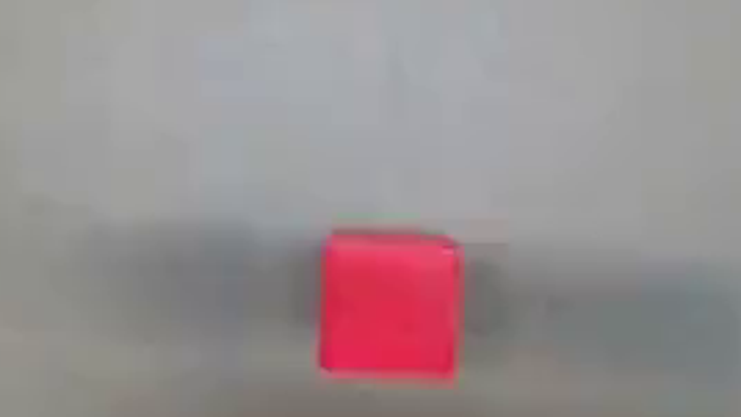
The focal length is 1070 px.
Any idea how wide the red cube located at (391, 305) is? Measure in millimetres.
51 mm wide.
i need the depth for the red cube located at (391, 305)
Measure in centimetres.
Depth: 38.8 cm.
